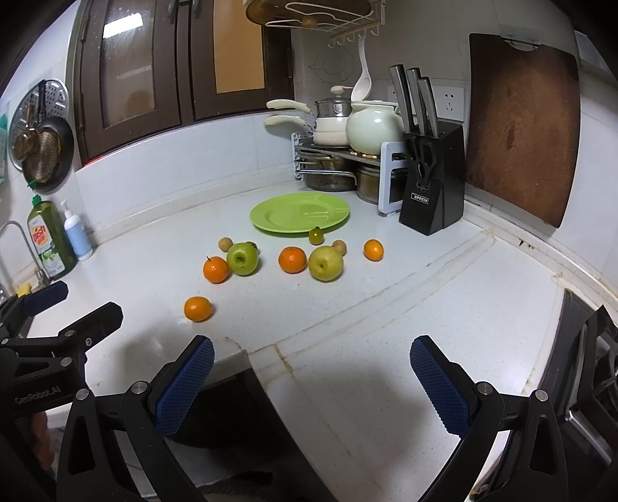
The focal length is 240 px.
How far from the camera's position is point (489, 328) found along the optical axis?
24.6cm

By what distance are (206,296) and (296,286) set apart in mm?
136

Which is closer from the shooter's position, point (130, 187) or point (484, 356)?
point (484, 356)

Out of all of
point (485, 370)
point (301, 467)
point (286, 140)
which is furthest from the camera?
point (286, 140)

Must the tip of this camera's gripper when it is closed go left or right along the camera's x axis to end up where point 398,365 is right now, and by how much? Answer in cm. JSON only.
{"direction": "right", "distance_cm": 9.1}

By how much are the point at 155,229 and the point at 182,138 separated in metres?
0.277

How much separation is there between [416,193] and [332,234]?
0.631ft

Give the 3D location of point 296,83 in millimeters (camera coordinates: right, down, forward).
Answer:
(-56, -644, 662)

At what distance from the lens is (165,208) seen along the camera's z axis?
23.98 inches

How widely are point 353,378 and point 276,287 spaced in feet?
0.564

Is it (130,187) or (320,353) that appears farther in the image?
(130,187)

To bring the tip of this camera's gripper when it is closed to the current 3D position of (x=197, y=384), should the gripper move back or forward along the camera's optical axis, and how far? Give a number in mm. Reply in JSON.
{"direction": "back", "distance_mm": 44}

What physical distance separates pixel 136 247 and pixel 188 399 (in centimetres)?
56.9

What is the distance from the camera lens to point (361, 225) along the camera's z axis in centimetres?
49.0

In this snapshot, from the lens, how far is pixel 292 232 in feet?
1.429

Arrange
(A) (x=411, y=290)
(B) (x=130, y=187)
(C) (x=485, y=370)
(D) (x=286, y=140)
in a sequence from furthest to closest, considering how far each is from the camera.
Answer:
(D) (x=286, y=140), (B) (x=130, y=187), (A) (x=411, y=290), (C) (x=485, y=370)

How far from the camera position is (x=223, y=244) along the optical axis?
0.418 metres

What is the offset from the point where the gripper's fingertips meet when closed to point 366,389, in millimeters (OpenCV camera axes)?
(52, 85, 79)

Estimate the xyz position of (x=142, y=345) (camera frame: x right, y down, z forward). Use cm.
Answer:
(-22.9, 10.9, 24.9)

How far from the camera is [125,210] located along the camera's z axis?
21.58 inches

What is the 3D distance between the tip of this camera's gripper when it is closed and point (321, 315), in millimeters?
165

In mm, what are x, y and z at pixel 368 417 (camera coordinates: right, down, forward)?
(52, 140, 183)

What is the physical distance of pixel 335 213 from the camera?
0.516 meters

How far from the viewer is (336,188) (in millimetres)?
666

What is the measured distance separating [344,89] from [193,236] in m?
0.575

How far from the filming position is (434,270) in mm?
353

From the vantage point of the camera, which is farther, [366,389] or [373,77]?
[373,77]
